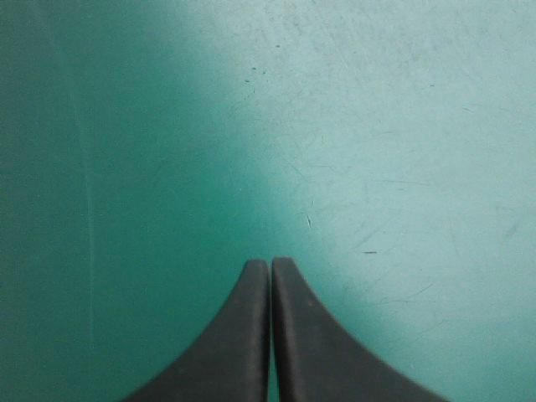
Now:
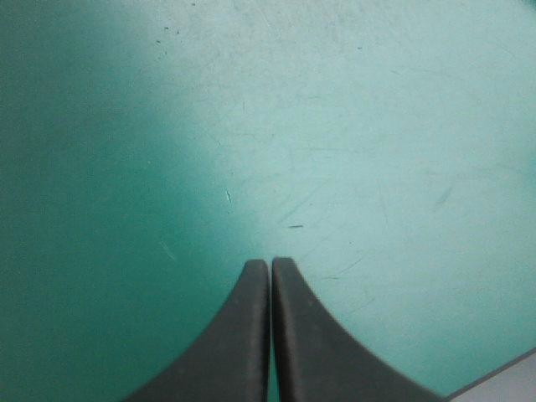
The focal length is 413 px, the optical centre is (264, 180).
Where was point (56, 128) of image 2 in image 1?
[162, 158]
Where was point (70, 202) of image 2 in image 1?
[175, 222]
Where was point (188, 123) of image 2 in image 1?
[272, 155]
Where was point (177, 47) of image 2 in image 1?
[263, 86]
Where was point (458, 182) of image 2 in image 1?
[527, 217]
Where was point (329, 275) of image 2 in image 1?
[400, 297]
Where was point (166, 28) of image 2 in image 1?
[253, 69]
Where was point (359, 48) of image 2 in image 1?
[432, 85]
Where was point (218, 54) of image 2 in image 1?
[299, 92]
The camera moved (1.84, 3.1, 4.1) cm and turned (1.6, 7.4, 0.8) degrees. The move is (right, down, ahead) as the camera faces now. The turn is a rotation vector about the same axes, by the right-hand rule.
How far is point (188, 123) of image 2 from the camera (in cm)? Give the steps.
Same point in image 1: (272, 155)
Lens distortion: small
With the camera's turn undone = (272, 155) rotated by (-1.6, -7.4, -0.8) degrees = (218, 167)
Shift in y = 167 − 123 = 44 px
Pixels from centre = 167 − 180 = -13 px
Depth = (focal length × move down − pixels from centre × move ahead) ÷ shift = (413 × 3.1 − (-13) × 4.1) ÷ 44 = (1280.3 − (-53.3)) ÷ 44 = 1333.6 ÷ 44 = 30.3 cm
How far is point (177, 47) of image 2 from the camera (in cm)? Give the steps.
Same point in image 1: (263, 86)
Lens distortion: small
With the camera's turn undone = (263, 86) rotated by (-1.6, -7.4, -0.8) degrees = (208, 98)
Shift in y = 98 − 47 = 51 px
Pixels from centre = 98 − 180 = -82 px
Depth = (focal length × move down − pixels from centre × move ahead) ÷ shift = (413 × 3.1 − (-82) × 4.1) ÷ 51 = (1280.3 − (-336.2)) ÷ 51 = 1616.5 ÷ 51 = 31.7 cm
